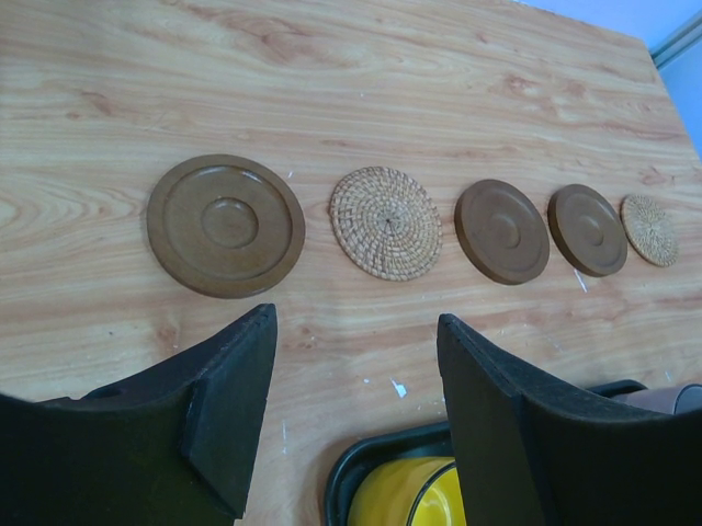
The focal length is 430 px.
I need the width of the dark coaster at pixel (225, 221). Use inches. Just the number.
4.3

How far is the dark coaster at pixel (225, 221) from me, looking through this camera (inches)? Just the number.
12.1

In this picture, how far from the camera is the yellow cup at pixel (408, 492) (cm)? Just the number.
22.3

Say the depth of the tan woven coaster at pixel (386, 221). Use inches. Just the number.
14.4

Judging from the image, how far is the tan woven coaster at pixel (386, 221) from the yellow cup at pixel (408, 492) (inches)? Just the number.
8.4

